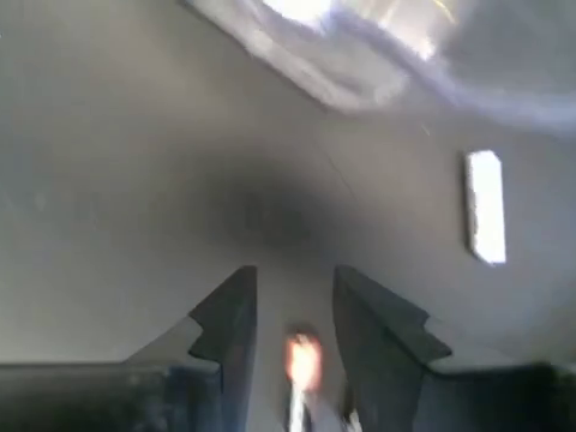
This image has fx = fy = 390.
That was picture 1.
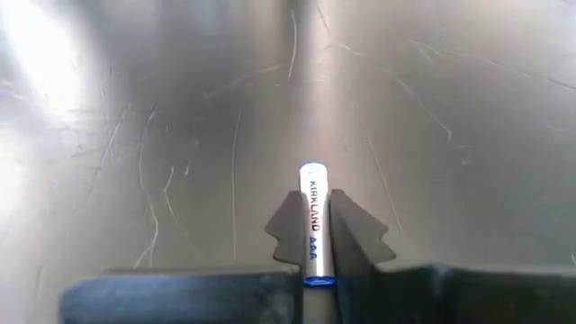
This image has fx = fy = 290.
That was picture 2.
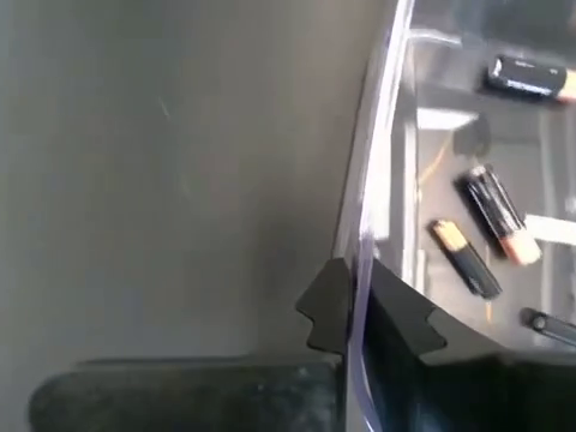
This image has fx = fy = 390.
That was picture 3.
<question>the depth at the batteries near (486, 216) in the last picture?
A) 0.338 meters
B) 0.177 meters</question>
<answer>B) 0.177 meters</answer>
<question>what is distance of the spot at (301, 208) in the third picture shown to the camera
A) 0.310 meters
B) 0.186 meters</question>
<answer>B) 0.186 meters</answer>
